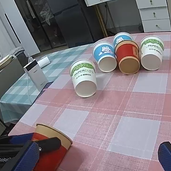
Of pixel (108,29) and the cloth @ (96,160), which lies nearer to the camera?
cloth @ (96,160)
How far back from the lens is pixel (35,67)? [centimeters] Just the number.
68.4
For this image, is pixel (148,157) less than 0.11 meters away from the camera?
No.
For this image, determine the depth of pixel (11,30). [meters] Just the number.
2.891
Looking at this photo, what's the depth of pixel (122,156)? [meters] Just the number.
0.205
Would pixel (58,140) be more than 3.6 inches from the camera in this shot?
Yes.
